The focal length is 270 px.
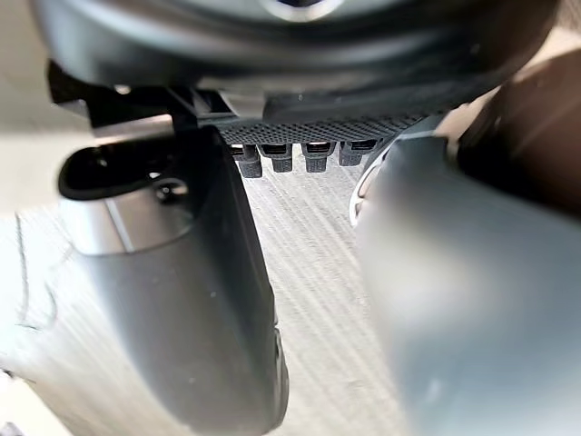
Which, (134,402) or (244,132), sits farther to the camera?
(134,402)

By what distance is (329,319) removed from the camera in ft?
2.30

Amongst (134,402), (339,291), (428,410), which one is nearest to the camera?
(428,410)

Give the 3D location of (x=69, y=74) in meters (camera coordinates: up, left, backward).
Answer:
(0.027, 0.041, -0.049)

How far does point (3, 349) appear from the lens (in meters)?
1.04

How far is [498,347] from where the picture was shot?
105 millimetres

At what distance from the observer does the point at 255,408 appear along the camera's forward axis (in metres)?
0.07

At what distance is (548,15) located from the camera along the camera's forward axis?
4.6 centimetres

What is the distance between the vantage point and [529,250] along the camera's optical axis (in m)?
0.08

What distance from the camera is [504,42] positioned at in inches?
1.85

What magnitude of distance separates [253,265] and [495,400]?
2.89 inches

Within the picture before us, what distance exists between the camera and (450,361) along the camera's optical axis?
8.3 centimetres

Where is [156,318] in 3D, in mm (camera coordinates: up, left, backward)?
(-19, 27, -54)

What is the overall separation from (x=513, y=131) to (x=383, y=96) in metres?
0.10

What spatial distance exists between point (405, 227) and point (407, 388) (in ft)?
0.19

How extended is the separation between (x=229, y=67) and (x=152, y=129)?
19 millimetres

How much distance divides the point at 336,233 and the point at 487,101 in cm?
51.3

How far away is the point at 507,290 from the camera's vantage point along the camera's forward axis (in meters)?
0.11

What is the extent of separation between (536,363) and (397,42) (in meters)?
0.12

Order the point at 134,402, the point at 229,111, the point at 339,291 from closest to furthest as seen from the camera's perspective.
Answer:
the point at 229,111, the point at 339,291, the point at 134,402

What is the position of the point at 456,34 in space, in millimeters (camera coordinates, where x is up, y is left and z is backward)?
(30, -26, -44)

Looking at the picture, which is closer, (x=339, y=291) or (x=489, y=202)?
(x=489, y=202)

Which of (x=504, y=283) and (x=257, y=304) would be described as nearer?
(x=257, y=304)
